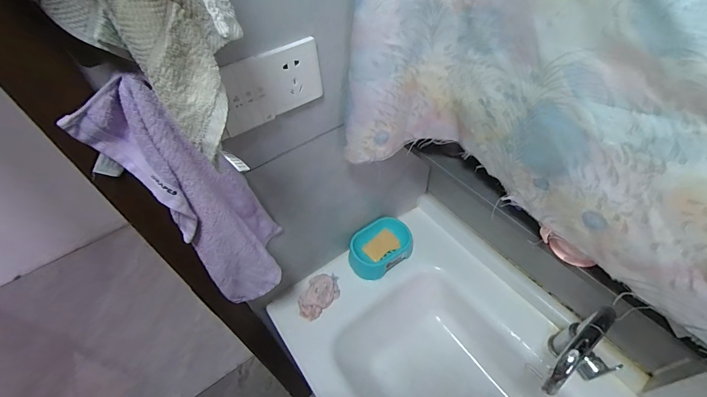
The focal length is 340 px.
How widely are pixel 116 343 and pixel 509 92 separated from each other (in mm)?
1800

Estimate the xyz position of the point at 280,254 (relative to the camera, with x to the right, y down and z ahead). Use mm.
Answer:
(-156, 121, 719)

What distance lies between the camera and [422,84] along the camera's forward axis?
0.503m

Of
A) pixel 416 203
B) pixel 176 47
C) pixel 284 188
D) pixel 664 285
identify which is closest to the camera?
pixel 176 47

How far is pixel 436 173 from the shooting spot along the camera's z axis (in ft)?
2.852

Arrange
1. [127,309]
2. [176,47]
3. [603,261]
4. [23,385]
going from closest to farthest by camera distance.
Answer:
[176,47] < [603,261] < [23,385] < [127,309]

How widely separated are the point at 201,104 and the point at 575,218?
0.425 m

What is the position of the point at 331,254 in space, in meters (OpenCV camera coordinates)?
(-0.054, 0.137, 0.827)

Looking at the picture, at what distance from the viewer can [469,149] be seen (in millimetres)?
532

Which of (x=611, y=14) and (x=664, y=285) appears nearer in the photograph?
(x=611, y=14)

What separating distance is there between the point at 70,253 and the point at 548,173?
2.447 m

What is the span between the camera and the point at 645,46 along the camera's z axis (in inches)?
11.07

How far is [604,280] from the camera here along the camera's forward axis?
0.464 metres

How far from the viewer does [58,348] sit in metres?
1.409

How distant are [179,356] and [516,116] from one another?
157.8 centimetres

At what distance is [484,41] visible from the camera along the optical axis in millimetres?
420

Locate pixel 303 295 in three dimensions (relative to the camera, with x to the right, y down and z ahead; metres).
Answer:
(-0.110, 0.215, 0.746)

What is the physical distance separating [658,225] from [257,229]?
0.540 m

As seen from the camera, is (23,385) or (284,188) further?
(23,385)

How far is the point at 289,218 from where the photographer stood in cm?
66.5

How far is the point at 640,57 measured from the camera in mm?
289

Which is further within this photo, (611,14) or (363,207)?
(363,207)

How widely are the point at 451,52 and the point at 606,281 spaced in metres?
0.381
